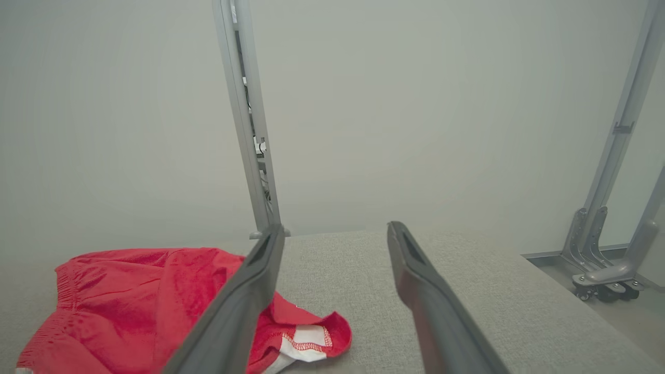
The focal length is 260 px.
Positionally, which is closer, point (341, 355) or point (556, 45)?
point (341, 355)

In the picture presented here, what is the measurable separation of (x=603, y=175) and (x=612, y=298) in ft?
1.126

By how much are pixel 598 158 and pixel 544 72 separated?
321 millimetres

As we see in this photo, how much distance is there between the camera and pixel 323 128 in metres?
0.631

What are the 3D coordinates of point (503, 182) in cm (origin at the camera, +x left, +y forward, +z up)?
(-47.9, 70.4, 1.0)

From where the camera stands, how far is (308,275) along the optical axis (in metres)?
0.326

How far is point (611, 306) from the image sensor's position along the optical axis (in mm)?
645

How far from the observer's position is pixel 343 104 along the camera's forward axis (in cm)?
61.3

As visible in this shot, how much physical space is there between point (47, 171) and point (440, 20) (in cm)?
101.9

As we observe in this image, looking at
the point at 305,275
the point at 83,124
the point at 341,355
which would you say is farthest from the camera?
the point at 83,124

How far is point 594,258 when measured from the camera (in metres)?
0.759

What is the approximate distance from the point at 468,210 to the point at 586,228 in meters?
0.399

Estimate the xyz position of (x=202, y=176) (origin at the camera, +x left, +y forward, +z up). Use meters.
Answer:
(0.328, 0.650, 0.025)

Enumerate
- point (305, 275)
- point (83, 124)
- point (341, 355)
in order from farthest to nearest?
point (83, 124)
point (305, 275)
point (341, 355)

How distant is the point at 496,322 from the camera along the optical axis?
0.245 metres

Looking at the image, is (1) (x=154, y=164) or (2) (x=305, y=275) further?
(1) (x=154, y=164)

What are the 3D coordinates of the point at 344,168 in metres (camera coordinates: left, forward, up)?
(-0.033, 0.669, 0.047)

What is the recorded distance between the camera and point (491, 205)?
2.388ft

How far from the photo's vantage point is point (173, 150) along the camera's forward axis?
621 millimetres

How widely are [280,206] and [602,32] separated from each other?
0.915 metres

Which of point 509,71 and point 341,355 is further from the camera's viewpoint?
point 509,71

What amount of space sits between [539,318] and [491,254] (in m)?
0.124

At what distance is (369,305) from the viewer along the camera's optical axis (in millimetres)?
271
